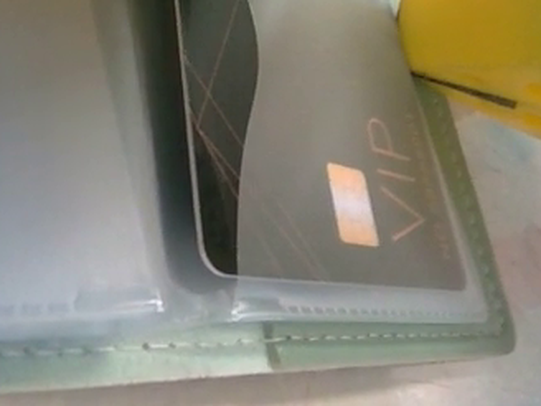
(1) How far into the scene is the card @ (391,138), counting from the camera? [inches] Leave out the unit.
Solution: 4.2
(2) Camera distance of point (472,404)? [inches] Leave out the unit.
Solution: 4.2
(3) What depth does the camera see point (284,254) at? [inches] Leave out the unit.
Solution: 3.2
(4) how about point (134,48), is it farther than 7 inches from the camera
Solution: nope
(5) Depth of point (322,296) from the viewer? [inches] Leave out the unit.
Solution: 3.4
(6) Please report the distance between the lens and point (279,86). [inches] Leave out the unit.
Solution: 3.6
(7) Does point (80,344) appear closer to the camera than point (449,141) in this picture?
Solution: yep
